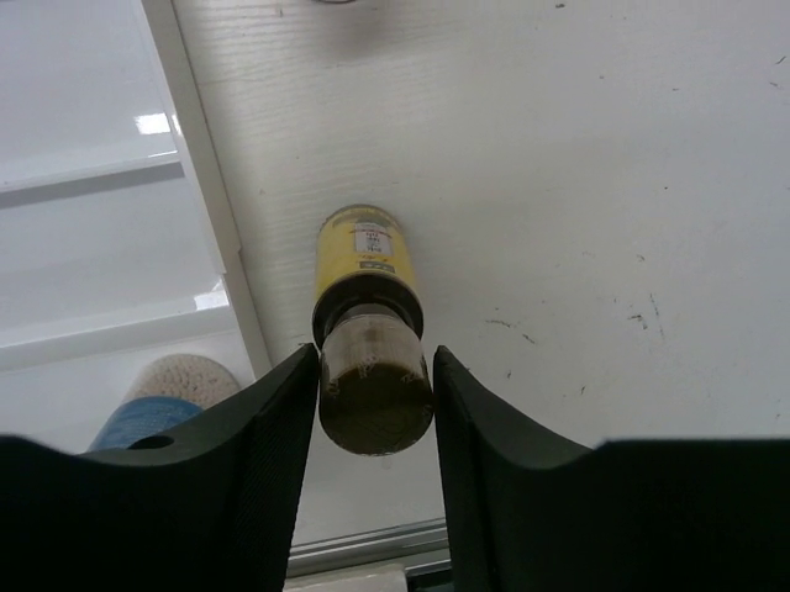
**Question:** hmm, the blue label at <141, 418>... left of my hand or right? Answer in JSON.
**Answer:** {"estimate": "left"}

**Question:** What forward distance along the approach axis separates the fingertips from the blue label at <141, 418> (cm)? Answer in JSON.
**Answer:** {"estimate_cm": 1.2}

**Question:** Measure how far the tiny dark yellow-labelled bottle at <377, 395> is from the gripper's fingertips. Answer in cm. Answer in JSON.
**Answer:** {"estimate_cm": 3.1}

